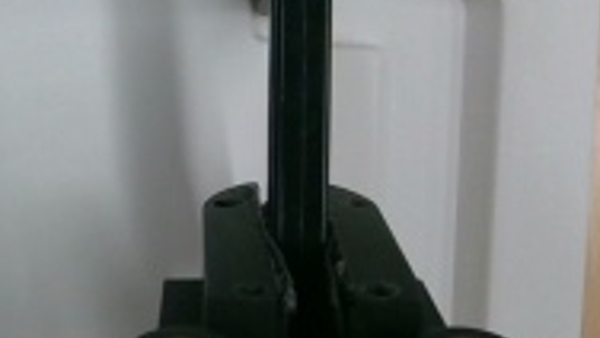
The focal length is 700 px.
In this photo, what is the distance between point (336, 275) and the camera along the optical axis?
8.4 centimetres

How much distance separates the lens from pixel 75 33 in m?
0.157

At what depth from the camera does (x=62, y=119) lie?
15.8 cm

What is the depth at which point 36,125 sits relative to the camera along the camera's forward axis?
15.5cm

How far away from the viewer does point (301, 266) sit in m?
0.090

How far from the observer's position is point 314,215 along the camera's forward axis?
90 millimetres

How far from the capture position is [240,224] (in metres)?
0.094

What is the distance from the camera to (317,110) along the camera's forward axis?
8.9 centimetres

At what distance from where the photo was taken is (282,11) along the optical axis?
3.46 inches
